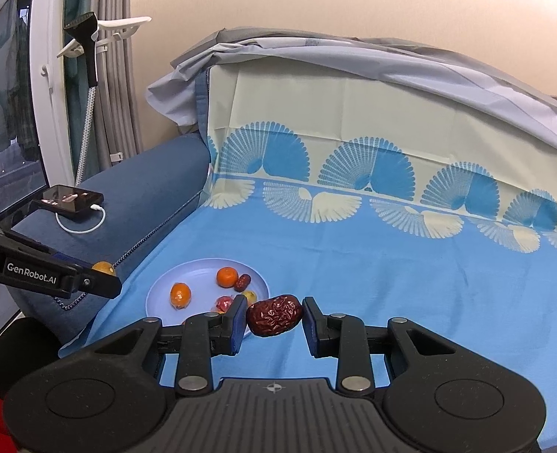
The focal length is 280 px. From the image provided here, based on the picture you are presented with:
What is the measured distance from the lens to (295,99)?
0.713 metres

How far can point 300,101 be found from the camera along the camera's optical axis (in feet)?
2.335

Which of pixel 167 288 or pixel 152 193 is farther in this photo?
pixel 152 193

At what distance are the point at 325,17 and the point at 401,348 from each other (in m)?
0.968

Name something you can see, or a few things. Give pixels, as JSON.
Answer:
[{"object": "window", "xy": [4, 101]}]

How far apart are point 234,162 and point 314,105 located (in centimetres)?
28.2

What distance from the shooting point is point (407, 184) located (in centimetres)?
71.5

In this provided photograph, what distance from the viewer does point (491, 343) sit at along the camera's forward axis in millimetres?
321

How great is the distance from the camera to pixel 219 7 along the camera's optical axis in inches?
30.01

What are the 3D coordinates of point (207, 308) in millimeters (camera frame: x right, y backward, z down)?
(-113, -418, 130)

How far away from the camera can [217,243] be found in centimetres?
59.1

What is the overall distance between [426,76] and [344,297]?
0.622m

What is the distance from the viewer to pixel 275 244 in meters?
0.589

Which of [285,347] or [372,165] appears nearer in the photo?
[285,347]

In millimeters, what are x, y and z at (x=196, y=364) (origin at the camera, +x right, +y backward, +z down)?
(-21, -64, 36)

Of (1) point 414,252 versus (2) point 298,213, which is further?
(2) point 298,213

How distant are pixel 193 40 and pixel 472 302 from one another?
3.842 feet

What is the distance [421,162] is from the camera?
684 mm
